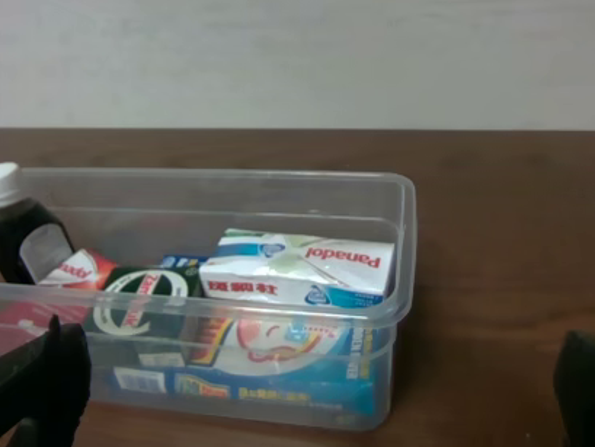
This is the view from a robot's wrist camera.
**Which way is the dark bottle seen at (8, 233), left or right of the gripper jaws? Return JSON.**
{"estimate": "left"}

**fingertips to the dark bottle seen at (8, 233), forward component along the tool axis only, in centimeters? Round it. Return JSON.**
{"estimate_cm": 21}

